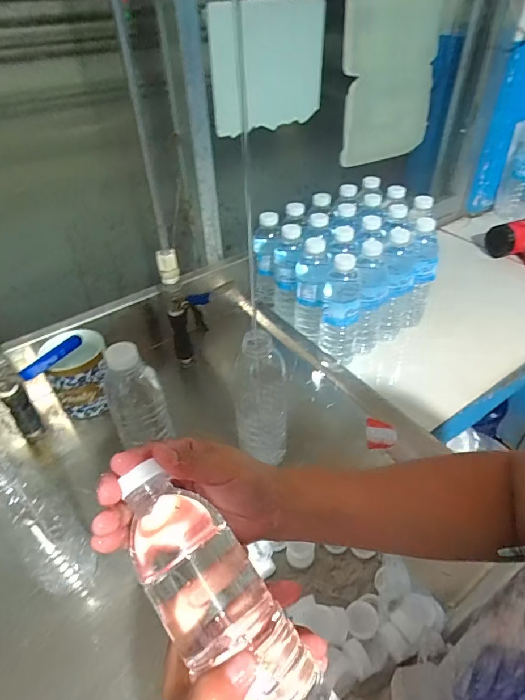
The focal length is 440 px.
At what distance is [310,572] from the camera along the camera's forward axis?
1.569ft

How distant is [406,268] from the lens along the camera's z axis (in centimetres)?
74.7

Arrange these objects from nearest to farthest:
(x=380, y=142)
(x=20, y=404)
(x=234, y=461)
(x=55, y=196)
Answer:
(x=234, y=461), (x=20, y=404), (x=55, y=196), (x=380, y=142)

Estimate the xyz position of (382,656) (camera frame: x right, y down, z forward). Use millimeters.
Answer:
(113, 288, 415)

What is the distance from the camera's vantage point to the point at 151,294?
2.320ft

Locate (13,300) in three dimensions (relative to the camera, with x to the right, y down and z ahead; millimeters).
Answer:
(-385, -76, 681)

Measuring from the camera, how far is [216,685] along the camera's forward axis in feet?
0.700

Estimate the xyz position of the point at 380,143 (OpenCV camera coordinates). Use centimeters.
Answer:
(23.2, -40.5, 86.7)

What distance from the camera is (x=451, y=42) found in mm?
966

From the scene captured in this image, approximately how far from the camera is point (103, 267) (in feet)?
2.417

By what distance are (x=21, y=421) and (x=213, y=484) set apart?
42.5 centimetres

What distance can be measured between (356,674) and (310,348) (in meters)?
0.462

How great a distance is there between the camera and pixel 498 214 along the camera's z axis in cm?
117.0

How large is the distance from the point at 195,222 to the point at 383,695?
688 mm

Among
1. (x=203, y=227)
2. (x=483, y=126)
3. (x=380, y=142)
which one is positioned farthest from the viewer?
(x=483, y=126)

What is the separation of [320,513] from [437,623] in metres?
0.207

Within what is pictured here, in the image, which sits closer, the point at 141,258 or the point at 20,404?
the point at 20,404

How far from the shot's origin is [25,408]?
1.963 ft

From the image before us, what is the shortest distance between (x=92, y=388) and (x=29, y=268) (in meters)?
0.225

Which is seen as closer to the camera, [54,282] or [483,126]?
[54,282]

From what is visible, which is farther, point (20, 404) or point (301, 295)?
point (301, 295)

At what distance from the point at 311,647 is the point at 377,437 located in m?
0.375

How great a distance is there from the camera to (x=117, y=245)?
2.413 ft
